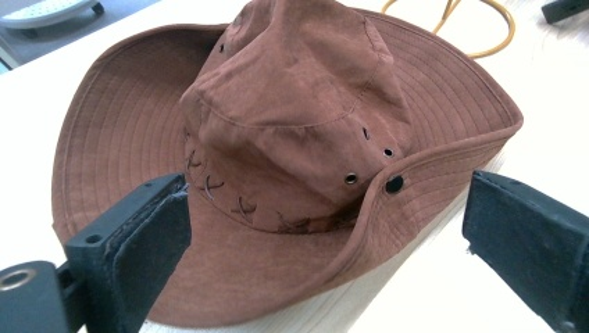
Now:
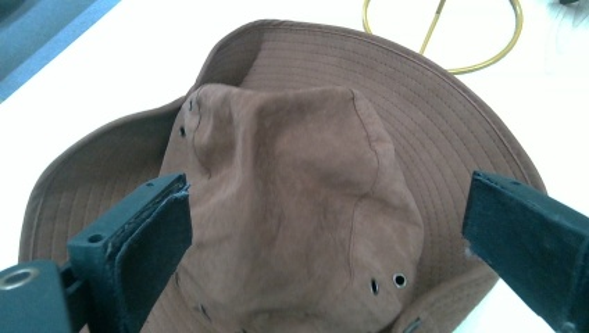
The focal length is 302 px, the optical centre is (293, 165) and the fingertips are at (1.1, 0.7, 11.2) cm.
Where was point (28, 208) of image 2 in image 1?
[86, 76]
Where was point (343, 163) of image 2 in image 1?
[350, 50]
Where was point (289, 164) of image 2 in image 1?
[306, 41]
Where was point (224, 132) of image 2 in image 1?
[261, 22]
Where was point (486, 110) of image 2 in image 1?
[476, 67]
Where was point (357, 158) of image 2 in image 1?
[362, 52]
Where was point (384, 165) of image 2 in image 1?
[383, 61]
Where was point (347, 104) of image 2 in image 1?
[360, 25]
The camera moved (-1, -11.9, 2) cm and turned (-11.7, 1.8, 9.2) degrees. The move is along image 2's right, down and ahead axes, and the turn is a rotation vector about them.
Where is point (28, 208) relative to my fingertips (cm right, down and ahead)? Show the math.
In image 1: (86, 76)
Lens distortion: small
With the camera's turn undone = (86, 76) rotated by (11.7, -1.8, -9.2) degrees = (37, 41)
Parallax in y = 41 − 208 = -167 px
Pixels from centre = 41 − 165 = -124 px
Depth = (focal length × move down − pixels from centre × move ahead) / parallax = (302 × (-11.9) − (-124) × 2) / (-167) = (-3593.8 − (-248)) / (-167) = -3345.8 / (-167) = 20.0 cm
Right of the camera ≈ -17.7 cm
Down from the camera ≈ 2.9 cm
From the fingertips = (right, down, depth) − fingertips = (-17.7, 2.9, 20.0) − (1.1, 0.7, 11.2) = (-18.8, 2.2, 8.8) cm
Between the fingers? no
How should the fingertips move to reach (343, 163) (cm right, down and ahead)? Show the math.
In image 1: (350, 50)
Lens distortion: small
With the camera's turn undone = (350, 50) rotated by (11.7, -1.8, -9.2) degrees = (320, -35)
Parallax in y = -35 − 163 = -198 px
Pixels from centre = -35 − 165 = -200 px
Depth = (focal length × move down − pixels from centre × move ahead) / parallax = (302 × (-11.9) − (-200) × 2) / (-198) = (-3593.8 − (-400)) / (-198) = -3193.8 / (-198) = 16.1 cm
Right of the camera = (x − centre x) × depth / focal length = (343 − 293) × 16.1 / 302 = 2.7 cm
Down from the camera = (y − centre y) × depth / focal length = (163 − 165) × 16.1 / 302 = -0.1 cm
From the fingertips = (right, down, depth) − fingertips = (2.7, -0.1, 16.1) − (1.1, 0.7, 11.2) = (1.6, -0.8, 4.9) cm
Between the fingers? no
